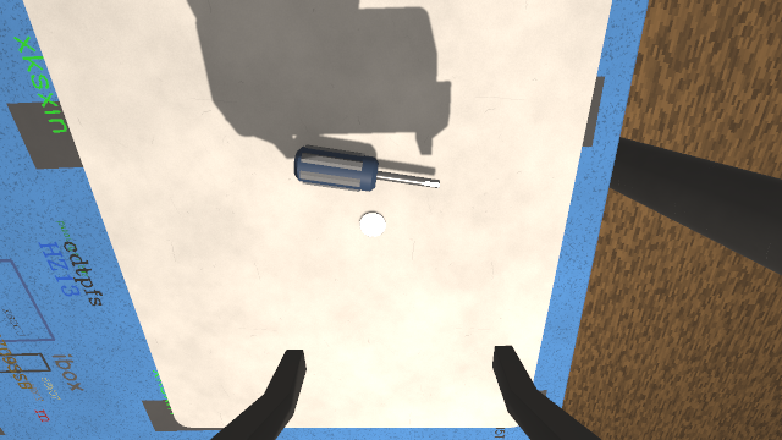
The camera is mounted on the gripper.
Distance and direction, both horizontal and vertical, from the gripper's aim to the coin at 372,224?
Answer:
0.7 in left / 0.0 in up
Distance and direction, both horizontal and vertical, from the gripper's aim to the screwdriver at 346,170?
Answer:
1.3 in left / 1.9 in up
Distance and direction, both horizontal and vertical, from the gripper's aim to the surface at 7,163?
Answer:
10.8 in left / 1.8 in up
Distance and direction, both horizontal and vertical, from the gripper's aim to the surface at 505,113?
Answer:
2.8 in right / 3.2 in up
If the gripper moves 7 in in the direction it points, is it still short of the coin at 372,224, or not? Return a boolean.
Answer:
False
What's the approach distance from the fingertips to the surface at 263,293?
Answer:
Approx. 5.2 in
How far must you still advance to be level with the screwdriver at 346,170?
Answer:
Approx. 4.3 in
